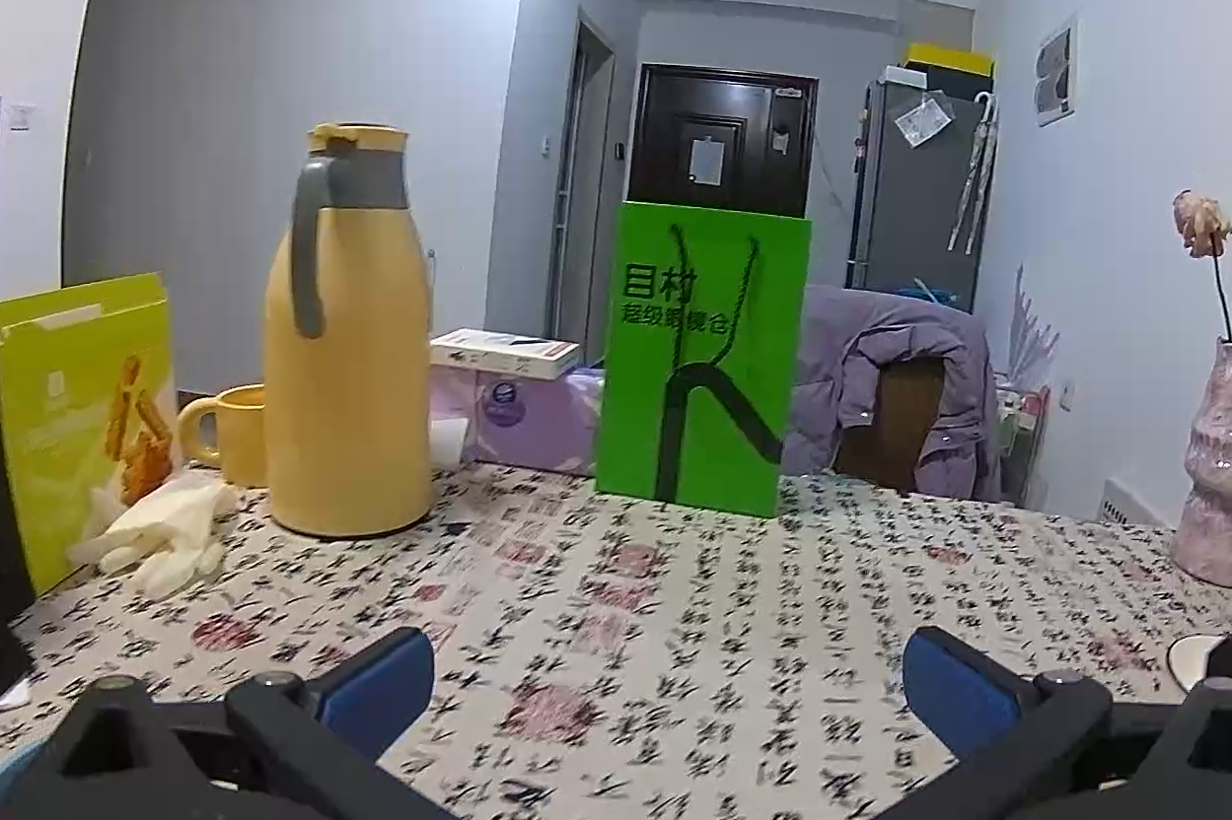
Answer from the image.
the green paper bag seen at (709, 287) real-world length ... 267 mm
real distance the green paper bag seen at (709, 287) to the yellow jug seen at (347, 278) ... 305 mm
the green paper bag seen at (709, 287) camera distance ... 632 mm
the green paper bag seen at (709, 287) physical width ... 169 mm
